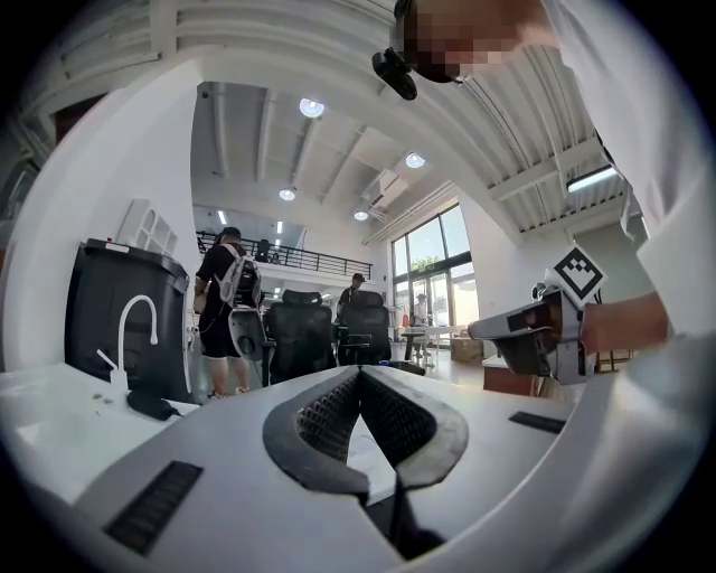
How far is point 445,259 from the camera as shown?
480.0cm

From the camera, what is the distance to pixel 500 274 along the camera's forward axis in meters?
3.196

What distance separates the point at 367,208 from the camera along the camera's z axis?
5.856 metres

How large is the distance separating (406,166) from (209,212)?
6381 millimetres

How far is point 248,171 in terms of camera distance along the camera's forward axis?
14.558 feet

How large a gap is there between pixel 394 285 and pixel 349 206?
12.138 feet

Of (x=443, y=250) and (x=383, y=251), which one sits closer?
(x=443, y=250)

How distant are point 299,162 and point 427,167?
3.931m

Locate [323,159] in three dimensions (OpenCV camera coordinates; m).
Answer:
(-1.029, -3.917, 4.547)

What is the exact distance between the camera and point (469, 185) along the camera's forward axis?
1.691 m

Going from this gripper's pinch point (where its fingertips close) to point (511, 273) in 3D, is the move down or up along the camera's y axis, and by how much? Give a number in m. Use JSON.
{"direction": "up", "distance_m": 0.278}

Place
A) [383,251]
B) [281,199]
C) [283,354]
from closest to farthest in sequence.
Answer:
[283,354] < [281,199] < [383,251]

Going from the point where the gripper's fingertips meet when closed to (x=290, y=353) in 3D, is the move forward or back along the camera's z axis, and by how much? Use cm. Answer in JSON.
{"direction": "forward", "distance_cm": 104.7}

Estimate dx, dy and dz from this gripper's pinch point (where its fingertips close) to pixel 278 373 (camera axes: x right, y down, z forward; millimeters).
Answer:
(-559, 577, 928)

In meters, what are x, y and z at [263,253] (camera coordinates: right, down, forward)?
(-3.170, -1.030, 5.263)

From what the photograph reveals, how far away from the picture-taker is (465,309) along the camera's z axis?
4.140 meters

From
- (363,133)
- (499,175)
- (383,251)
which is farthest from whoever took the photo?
(383,251)

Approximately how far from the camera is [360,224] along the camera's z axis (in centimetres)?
721.6

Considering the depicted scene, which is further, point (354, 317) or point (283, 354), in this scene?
point (354, 317)

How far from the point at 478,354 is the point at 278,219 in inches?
281.80

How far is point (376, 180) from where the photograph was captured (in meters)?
4.695

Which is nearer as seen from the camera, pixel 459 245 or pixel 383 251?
pixel 459 245

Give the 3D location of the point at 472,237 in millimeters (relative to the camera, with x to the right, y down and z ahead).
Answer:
(3041, -1204, 3824)

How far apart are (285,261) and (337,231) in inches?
94.01

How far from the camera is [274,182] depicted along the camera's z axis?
16.928ft

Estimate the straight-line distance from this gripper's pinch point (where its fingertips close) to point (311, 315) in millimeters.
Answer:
1392

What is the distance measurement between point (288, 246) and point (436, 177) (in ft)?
18.074
